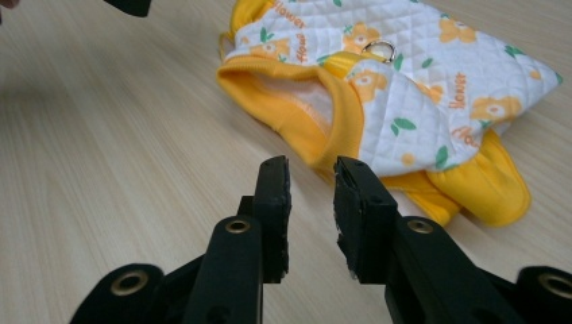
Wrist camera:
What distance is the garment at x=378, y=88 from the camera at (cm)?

18.1 centimeters.

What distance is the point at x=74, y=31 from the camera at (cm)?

31.5 centimeters.

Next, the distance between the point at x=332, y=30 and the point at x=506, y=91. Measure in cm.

13.1 centimeters.

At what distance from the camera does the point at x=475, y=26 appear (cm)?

26.6 centimeters.

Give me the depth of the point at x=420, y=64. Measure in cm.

21.0 centimeters.

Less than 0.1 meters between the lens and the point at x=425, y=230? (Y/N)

Y.

